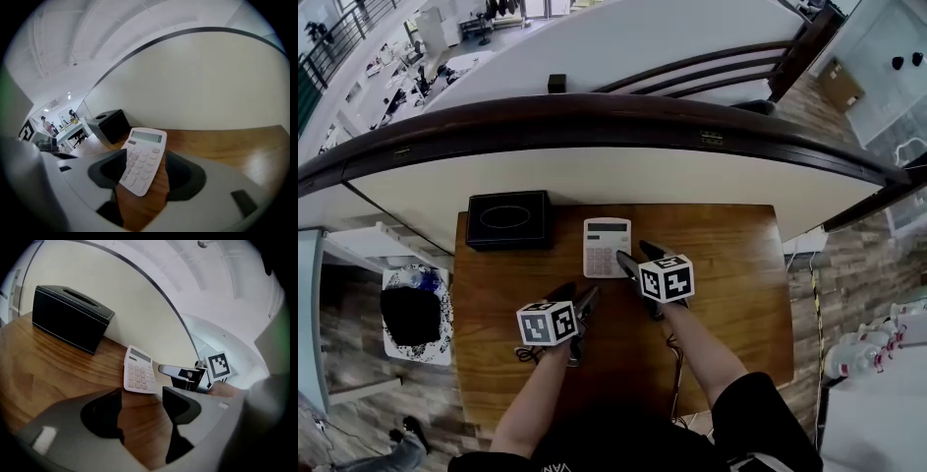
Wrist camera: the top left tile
Need to know if pixel (176, 134) is further from the camera than the calculator at (144, 158).
=> Yes
Distance, pixel (131, 68) to the calculator at (144, 158)? I need it in centimetres. No need to be exact. Digits only.
=> 25
Pixel (176, 134) and pixel (134, 124): distance? I need it in centimetres. No need to be exact. Digits only.
=> 18
What's the camera depth reading for pixel (177, 126)? I need it in centimetres. No need to be exact. Digits only.
=> 21
Estimate the distance from the camera to pixel (134, 124). I need it in centimetres. No need to be exact. Digits only.
=> 31
Which is closer: pixel (131, 68), pixel (126, 81)?
=> pixel (131, 68)
Looking at this photo, would you say pixel (191, 65) is nearer to the camera than pixel (165, 112)?
=> Yes
